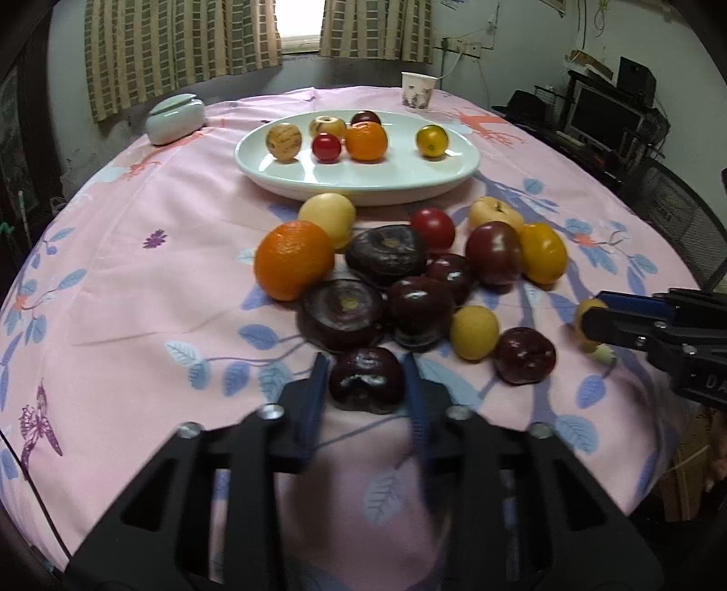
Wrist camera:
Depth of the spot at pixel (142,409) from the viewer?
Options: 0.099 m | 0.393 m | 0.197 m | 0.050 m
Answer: 0.099 m
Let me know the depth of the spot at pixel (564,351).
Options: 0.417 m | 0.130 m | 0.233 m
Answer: 0.130 m
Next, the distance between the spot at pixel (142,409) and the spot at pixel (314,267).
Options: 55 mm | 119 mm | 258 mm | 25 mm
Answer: 119 mm
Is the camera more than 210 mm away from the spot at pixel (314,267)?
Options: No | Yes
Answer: No
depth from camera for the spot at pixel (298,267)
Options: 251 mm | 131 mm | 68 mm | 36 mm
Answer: 131 mm
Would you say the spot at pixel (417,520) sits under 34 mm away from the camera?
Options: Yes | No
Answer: No
